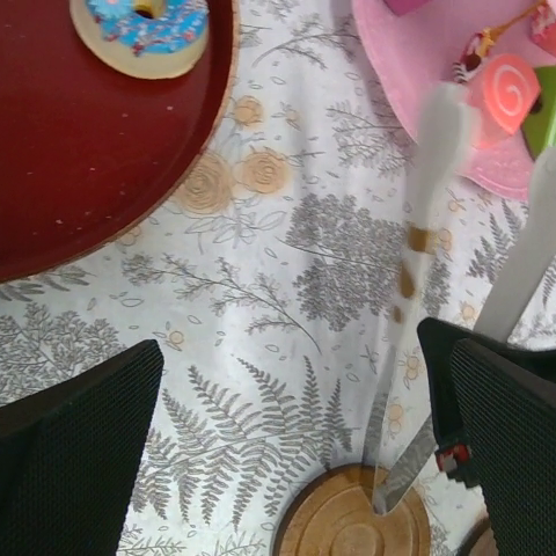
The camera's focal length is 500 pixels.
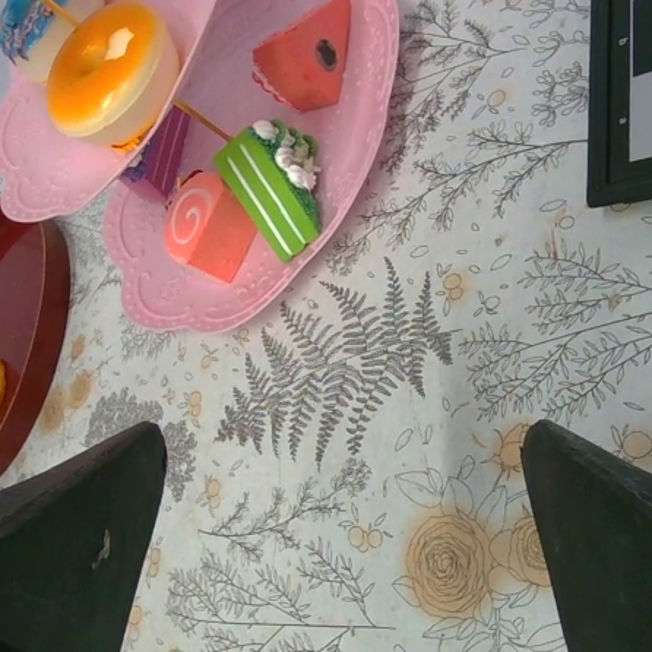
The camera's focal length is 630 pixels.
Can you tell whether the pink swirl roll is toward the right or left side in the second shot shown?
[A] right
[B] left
[B]
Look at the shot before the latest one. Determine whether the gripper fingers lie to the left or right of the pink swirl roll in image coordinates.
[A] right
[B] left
[B]
